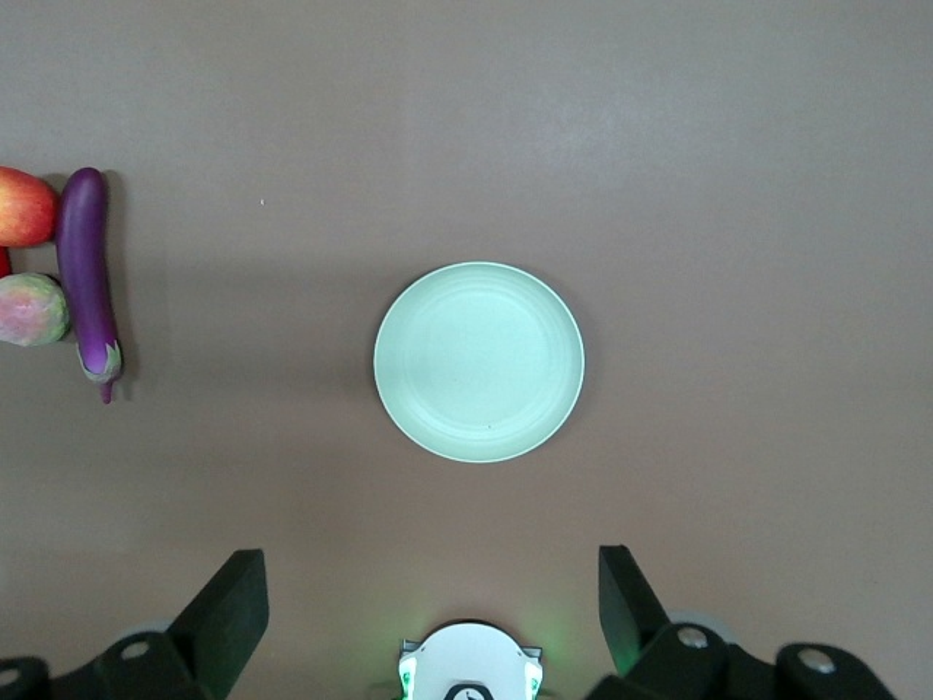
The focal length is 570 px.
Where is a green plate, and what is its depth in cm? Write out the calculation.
Position in the image: (477, 363)
Endpoints: (375, 362), (583, 362)
Apparent size = 583 - 375 = 208 px
Actual size ≈ 22.5 cm
Depth = focal length × actual size / apparent size = 570 × 22.5 / 208 = 61.7 cm
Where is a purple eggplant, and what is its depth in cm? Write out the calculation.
Position in the image: (82, 212)
Endpoints: (77, 171), (95, 382)
Apparent size = √((95 - 77)² + (382 - 171)²) = 212 px
Actual size ≈ 22.2 cm
Depth = focal length × actual size / apparent size = 570 × 22.2 / 212 = 59.7 cm
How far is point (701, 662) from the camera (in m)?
0.10
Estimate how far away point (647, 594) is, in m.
0.12
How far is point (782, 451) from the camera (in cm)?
64.8
